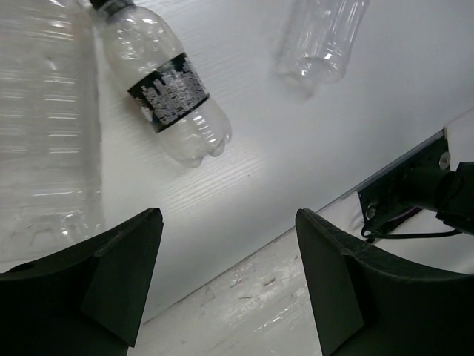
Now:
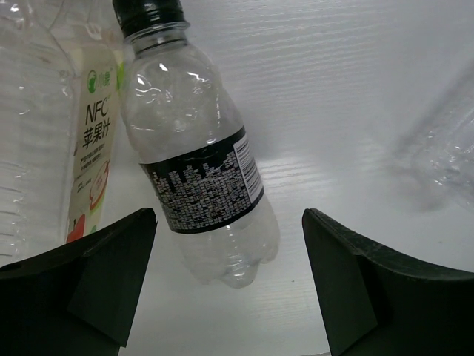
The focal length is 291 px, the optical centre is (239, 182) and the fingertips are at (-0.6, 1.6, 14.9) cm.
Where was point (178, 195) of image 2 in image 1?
[162, 96]
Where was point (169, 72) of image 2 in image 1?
[133, 21]
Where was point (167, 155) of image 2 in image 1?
[148, 71]
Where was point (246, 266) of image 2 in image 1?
[217, 138]
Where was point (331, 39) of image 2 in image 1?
out of view
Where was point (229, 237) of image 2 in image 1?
[201, 118]
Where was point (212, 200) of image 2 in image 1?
[184, 92]
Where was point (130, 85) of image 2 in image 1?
[111, 35]
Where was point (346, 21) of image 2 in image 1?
out of view
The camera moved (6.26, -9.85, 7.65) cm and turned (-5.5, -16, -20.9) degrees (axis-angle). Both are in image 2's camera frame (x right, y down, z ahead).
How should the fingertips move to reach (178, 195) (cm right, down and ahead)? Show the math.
Match in image 1: (162, 96)
Lens distortion: small
With the camera's turn undone = (162, 96) rotated by (5.5, 16, 20.9) degrees = (283, 59)
Shift in y = 59 - 195 = -136 px
Pixels from centre = 59 - 182 = -123 px
Depth = (focal length * move down - pixels from centre * move ahead) / shift = (291 * (-9.85) - (-123) * 7.65) / (-136) = (-2866.35 - (-940.95)) / (-136) = -1925.4 / (-136) = 14.2 cm
Right of the camera = (x - centre x) * depth / focal length = (178 - 239) * 14.2 / 291 = -3.0 cm
Down from the camera = (y - centre y) * depth / focal length = (195 - 182) * 14.2 / 291 = 0.6 cm
Offset = (right, down, depth) - fingertips = (-3.0, 0.6, 14.2) - (-0.6, 1.6, 14.9) = (-2.4, -1.0, -0.7) cm
Would the fingertips close on that exact spot? maybe
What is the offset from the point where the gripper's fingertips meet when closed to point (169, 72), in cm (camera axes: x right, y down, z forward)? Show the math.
Match in image 1: (133, 21)
Lens distortion: small
With the camera's turn undone = (133, 21) rotated by (5.5, 16, 20.9) degrees = (283, -25)
Shift in x = 283 - 169 = 114 px
Pixels from centre = 283 - 239 = 44 px
Depth = (focal length * move right - pixels from centre * move ahead) / shift = (291 * 6.26 - 44 * 7.65) / 114 = (1821.66 - 336.6) / 114 = 1485.06 / 114 = 13.0 cm
Right of the camera = (x - centre x) * depth / focal length = (169 - 239) * 13.0 / 291 = -3.1 cm
Down from the camera = (y - centre y) * depth / focal length = (72 - 182) * 13.0 / 291 = -4.9 cm
Offset = (right, down, depth) - fingertips = (-3.1, -4.9, 13.0) - (-0.6, 1.6, 14.9) = (-2.5, -6.5, -1.9) cm
Would the fingertips close on that exact spot? no
